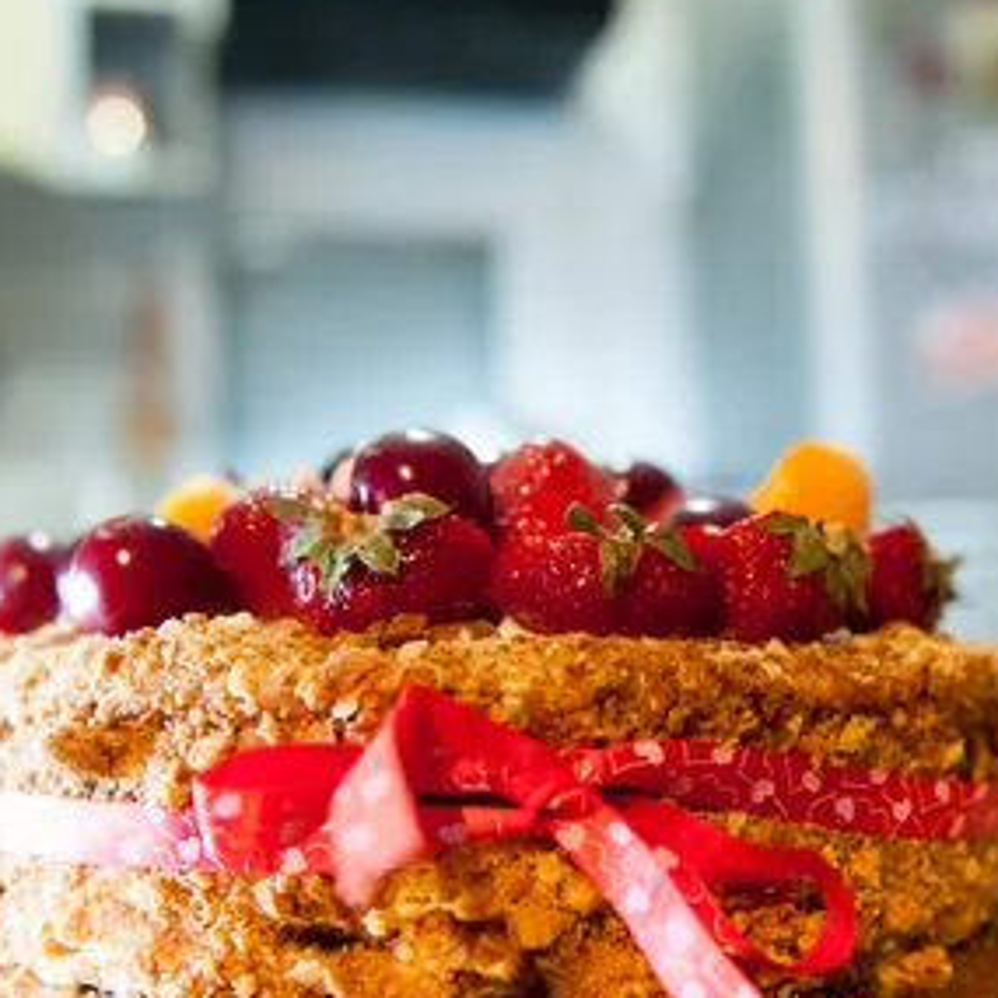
How much distance separates the camera from the spot at pixel x=320, y=705? A rough figure will do. Answer: around 34 cm
Between the red ribbon at x=527, y=803 and the dark red cherry at x=141, y=576, what's the distance? A rough figure will do. Answer: around 9 cm
What distance separates the layered cake at x=477, y=758 from the spot at pixel x=134, y=733? A rough figure will do. Answer: around 6 cm
What distance separates the bottom cake layer at x=435, y=936 from the camera? A rough figure will do. Answer: around 35 cm
Depth reading at the red ribbon at x=527, y=803? A rough figure will do. Answer: around 33 cm
